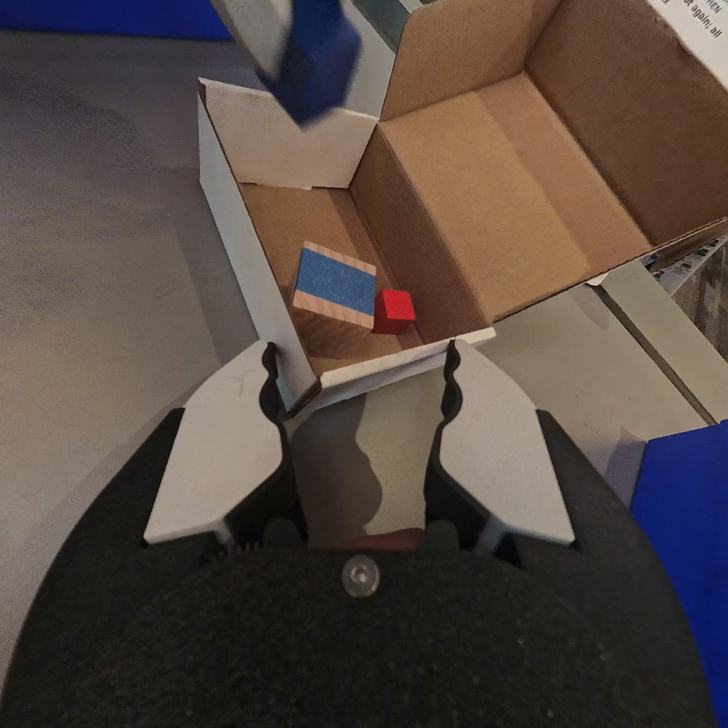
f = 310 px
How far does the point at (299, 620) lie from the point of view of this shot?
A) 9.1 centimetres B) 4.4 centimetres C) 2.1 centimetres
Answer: B
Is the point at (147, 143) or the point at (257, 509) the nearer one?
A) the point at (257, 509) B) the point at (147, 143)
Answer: A
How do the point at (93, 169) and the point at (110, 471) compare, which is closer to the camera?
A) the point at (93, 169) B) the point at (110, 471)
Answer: B
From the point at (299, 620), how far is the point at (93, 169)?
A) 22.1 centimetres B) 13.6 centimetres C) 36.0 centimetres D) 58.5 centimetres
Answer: A
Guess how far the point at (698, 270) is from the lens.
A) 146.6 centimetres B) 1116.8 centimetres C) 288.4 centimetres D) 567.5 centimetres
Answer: C
